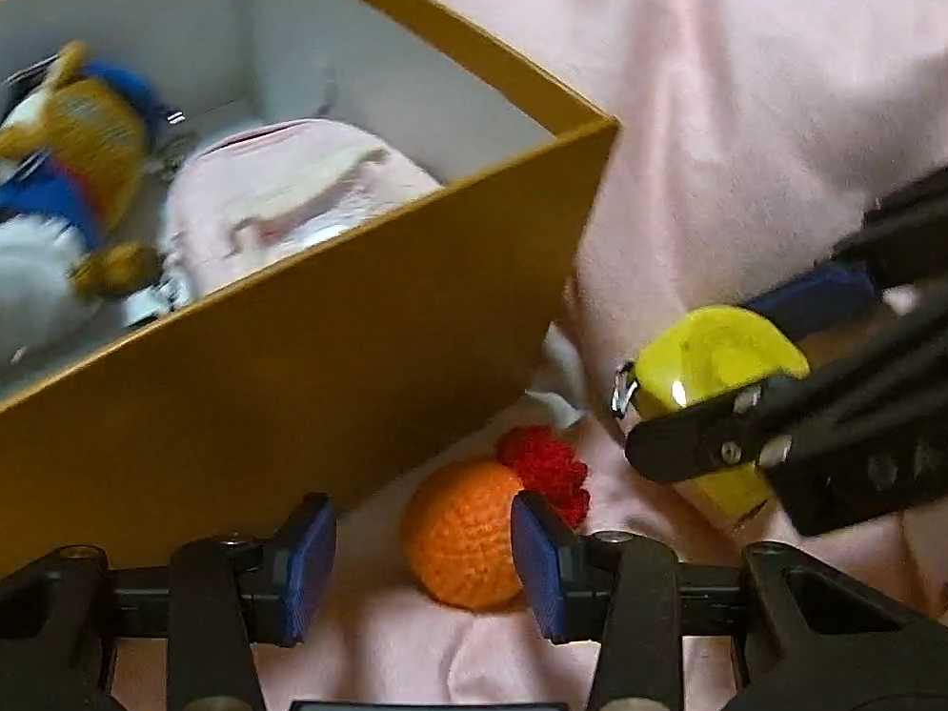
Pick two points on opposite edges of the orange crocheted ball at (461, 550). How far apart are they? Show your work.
True size: about 4.1 cm
Opposite edges: (461, 461), (461, 606)
Size in pixels = 606 - 461 = 145 px
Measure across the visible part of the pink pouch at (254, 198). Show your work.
True size: about 7.8 cm
Opposite edges: (162, 240), (382, 141)
Size in pixels = sqrt((382 - 162)^2 + (240 - 141)^2) = 241 px
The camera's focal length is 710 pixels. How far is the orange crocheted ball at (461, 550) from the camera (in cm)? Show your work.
Depth = focal length * true size / size in pixels = 710 * 4.1 / 145 = 20.1 cm
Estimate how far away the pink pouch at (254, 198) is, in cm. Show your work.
Depth = focal length * true size / size in pixels = 710 * 7.8 / 241 = 23.0 cm
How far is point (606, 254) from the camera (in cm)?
21.0
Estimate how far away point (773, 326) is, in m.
0.18
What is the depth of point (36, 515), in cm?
12.5
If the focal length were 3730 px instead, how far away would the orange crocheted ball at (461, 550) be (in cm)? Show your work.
Depth = focal length * true size / size in pixels = 3730 * 4.1 / 145 = 105.5 cm
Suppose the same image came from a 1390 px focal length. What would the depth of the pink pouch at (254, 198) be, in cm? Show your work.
Depth = focal length * true size / size in pixels = 1390 * 7.8 / 241 = 45.0 cm
